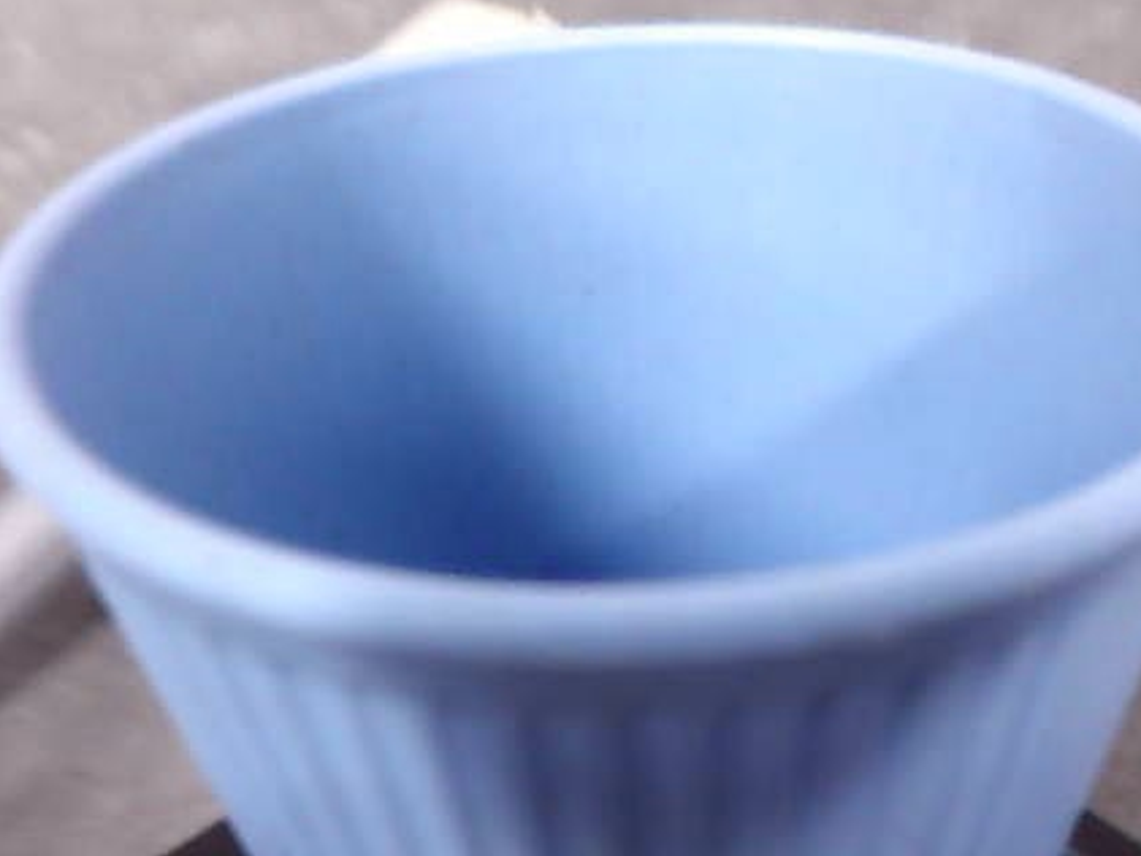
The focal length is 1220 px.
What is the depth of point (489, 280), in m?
0.116
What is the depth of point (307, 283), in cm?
10.4
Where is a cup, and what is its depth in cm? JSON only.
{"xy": [635, 472], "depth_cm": 13.0}
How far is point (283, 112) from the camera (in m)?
0.098
